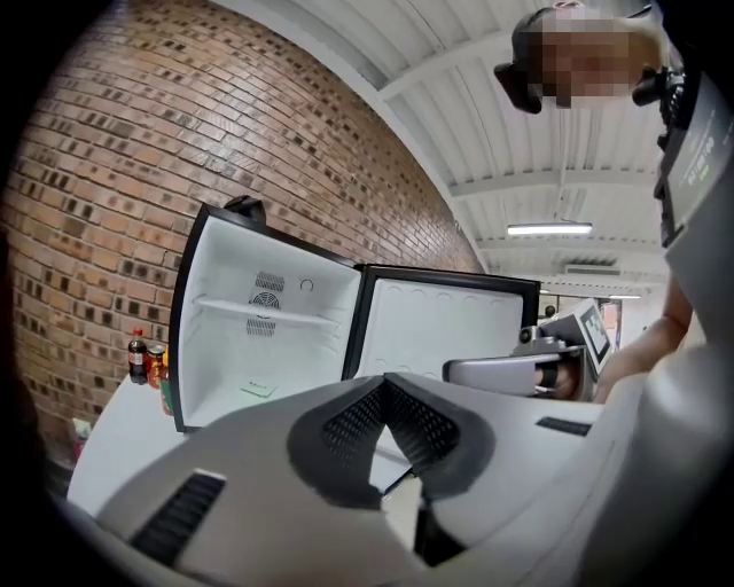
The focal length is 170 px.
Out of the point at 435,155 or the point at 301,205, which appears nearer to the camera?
the point at 301,205

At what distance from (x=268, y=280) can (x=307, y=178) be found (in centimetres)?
50.3

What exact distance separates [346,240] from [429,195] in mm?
1105

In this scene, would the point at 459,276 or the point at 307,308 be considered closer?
the point at 459,276

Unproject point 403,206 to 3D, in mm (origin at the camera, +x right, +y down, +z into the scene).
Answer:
(184, -596, 1189)

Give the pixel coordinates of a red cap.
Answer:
(138,333)

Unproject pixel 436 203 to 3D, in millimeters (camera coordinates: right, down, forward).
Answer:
(591, -862, 1605)

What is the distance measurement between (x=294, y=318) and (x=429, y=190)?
1.64 metres

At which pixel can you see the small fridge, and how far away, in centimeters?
(228, 343), 38.9 centimeters

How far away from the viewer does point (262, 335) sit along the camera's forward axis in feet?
1.51

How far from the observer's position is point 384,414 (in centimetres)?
9.8

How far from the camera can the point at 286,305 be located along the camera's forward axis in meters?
0.51

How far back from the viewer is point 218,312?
0.37 meters

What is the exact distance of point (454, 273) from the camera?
36.7 centimetres

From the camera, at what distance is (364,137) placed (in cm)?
86.0

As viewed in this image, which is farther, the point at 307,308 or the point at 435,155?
the point at 435,155

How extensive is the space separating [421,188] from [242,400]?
68.00 inches

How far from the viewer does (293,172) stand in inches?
23.94

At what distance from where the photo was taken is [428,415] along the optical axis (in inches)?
2.69
